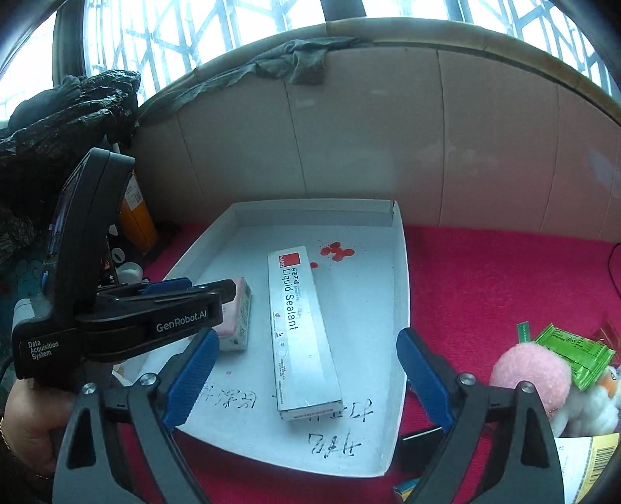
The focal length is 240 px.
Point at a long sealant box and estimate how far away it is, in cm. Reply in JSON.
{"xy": [307, 380], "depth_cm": 14.7}
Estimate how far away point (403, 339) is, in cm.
10.5
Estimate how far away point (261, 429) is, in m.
0.147
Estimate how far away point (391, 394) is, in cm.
14.6
